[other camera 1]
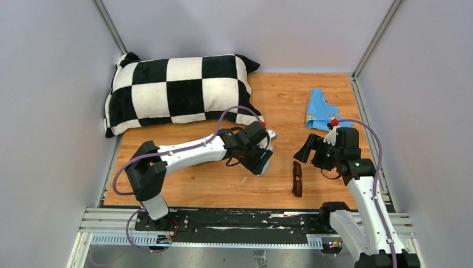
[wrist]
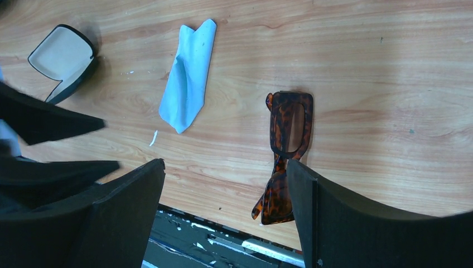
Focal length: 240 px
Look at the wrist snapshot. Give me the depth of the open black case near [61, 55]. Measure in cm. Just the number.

43.3

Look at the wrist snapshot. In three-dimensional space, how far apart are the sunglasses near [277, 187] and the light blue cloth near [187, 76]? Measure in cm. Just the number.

17.8

